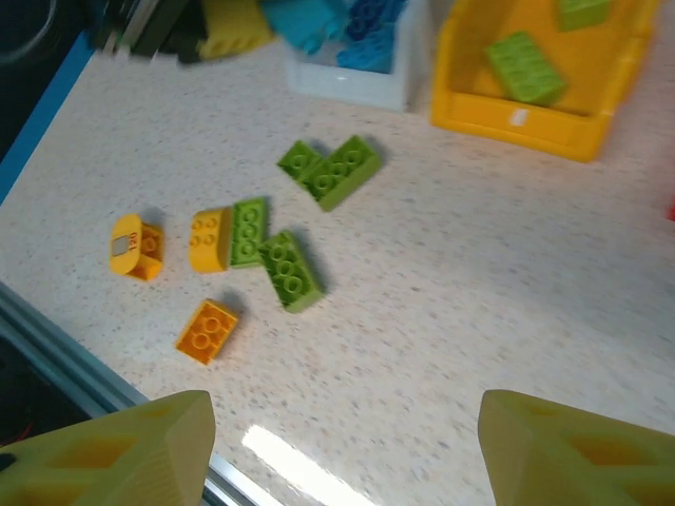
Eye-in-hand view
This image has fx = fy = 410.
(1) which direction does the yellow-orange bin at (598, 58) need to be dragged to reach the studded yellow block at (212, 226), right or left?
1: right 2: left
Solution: 2
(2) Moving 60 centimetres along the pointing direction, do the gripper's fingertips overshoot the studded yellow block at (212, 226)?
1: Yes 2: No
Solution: 1
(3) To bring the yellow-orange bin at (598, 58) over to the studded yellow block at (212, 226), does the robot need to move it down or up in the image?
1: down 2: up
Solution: 1
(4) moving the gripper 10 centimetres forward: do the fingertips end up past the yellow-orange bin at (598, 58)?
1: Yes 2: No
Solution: 2
